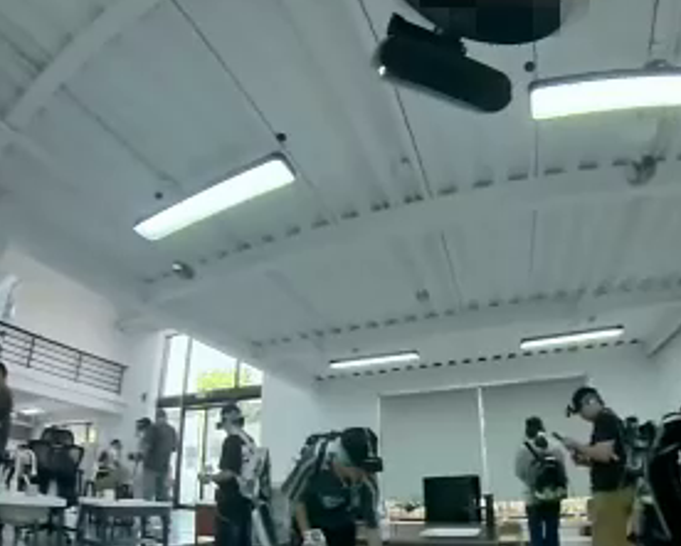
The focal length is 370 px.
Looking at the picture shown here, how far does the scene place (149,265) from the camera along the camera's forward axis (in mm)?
3194

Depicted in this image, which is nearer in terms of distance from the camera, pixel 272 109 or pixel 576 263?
pixel 272 109

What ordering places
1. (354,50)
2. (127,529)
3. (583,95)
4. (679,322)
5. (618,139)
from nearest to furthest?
(583,95) → (354,50) → (618,139) → (127,529) → (679,322)

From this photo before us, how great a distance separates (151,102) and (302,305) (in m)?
2.416

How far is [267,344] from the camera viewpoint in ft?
15.253

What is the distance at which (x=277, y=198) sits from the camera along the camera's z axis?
2575 mm

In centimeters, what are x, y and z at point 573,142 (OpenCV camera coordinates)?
(135.2, -83.7, 204.8)

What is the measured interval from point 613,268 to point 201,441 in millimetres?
5512

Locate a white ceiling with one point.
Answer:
(161, 11)

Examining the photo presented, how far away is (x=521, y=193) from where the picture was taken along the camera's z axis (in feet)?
7.498

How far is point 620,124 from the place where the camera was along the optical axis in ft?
6.193

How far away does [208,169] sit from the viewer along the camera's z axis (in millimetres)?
2326

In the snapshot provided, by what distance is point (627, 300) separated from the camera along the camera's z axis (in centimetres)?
319.6

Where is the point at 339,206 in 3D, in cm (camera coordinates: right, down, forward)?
(-0.8, -46.3, 263.7)

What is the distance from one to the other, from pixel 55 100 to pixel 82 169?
53.8 cm

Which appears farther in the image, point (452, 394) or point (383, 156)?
point (452, 394)

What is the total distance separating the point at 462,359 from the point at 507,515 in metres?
2.121

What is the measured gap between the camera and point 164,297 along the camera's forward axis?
3257 millimetres
